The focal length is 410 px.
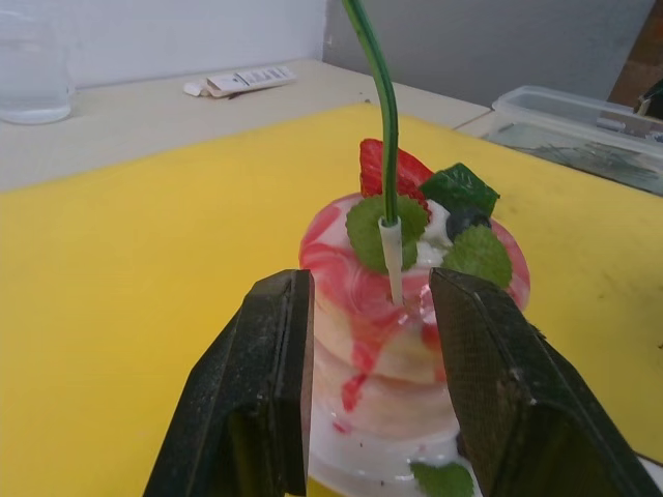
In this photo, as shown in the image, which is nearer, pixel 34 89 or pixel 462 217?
pixel 462 217

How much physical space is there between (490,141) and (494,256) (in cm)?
39.0

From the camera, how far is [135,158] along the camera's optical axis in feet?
1.139

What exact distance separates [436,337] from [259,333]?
6.3cm

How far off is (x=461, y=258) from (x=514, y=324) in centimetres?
4.6

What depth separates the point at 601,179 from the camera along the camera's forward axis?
0.393 meters

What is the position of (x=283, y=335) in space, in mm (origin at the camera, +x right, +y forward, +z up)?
(-8, 65, -14)

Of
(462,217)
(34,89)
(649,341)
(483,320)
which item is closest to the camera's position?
(483,320)

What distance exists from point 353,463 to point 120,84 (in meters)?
0.568

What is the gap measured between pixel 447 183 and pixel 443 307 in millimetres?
53

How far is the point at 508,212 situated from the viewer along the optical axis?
312 mm

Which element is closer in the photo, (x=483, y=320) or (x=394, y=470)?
(x=483, y=320)

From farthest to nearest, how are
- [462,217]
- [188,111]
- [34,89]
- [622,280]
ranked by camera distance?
[188,111] → [34,89] → [622,280] → [462,217]

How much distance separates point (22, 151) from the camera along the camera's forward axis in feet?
1.100

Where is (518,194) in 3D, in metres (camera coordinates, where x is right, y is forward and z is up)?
(0.155, 0.342, 0.047)

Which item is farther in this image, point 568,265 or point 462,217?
point 568,265

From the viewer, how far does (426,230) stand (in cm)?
11.9

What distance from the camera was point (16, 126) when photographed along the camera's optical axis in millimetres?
378

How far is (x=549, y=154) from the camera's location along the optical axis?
1.392 ft

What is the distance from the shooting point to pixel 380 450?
0.413 ft

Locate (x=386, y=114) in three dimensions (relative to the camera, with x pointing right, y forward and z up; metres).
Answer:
(0.010, 0.073, 0.024)

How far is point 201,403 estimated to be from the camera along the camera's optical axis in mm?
56

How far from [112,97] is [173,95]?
7.0 centimetres
